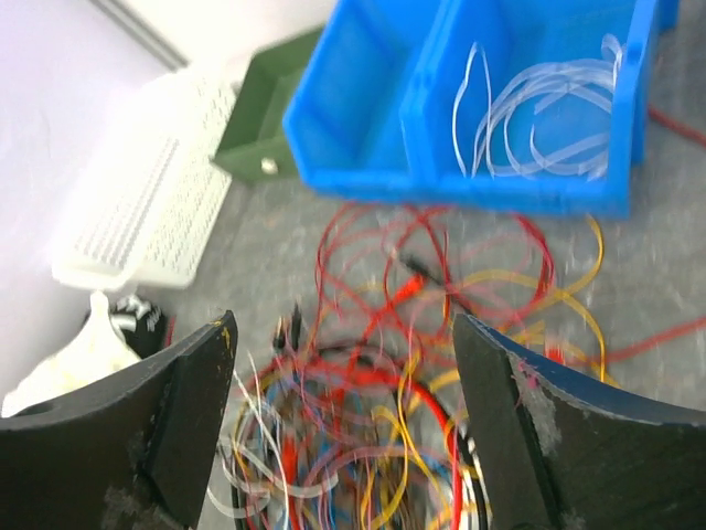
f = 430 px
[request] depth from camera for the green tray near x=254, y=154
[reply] 53.7 cm.
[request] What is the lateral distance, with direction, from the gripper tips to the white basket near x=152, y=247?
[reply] Left 23.8 cm.
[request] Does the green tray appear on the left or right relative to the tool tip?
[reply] Left.
